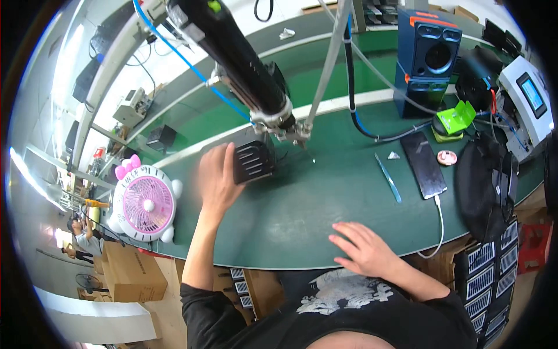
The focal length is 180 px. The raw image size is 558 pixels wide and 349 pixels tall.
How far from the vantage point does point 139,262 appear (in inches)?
49.81

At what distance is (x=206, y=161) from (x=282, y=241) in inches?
9.76

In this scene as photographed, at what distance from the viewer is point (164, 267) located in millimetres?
1574

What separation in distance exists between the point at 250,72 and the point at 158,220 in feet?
2.213

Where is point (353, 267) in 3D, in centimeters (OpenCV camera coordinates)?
(13.1, 18.0, 29.5)

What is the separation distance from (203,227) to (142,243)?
0.550 meters

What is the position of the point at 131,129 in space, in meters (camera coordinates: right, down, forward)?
(-1.497, -0.435, 1.215)

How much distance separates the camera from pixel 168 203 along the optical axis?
1.768ft

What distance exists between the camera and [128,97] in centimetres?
91.2

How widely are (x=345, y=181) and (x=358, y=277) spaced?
265 mm

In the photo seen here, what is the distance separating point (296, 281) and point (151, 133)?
0.941m

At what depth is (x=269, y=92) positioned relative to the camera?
17.5cm

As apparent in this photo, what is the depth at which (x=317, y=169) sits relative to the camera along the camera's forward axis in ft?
1.407

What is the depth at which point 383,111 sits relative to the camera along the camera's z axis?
1.348ft

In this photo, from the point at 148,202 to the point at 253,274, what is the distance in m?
0.431

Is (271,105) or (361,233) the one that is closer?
(271,105)

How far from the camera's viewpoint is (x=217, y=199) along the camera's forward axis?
33.4 cm

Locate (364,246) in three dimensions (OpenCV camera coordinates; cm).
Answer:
(13.9, 12.7, 27.6)

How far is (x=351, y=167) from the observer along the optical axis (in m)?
0.398
